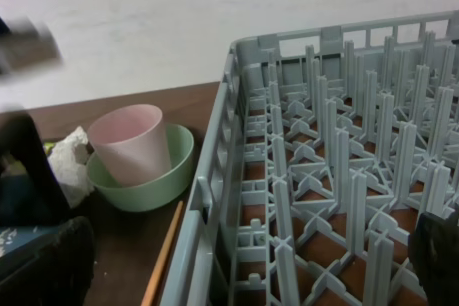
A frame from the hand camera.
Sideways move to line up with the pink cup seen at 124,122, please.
About 13.5cm left.

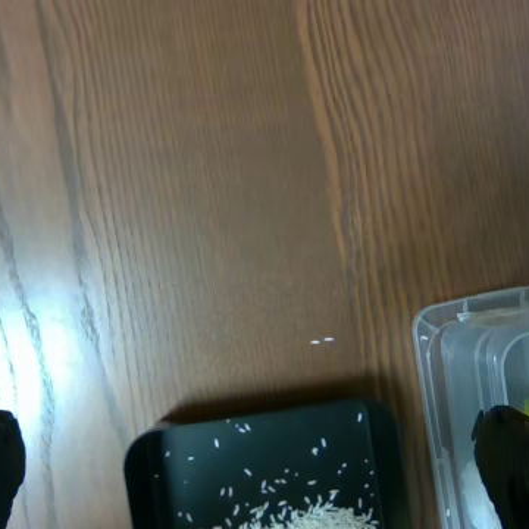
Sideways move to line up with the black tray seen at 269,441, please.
About 1.9cm right.

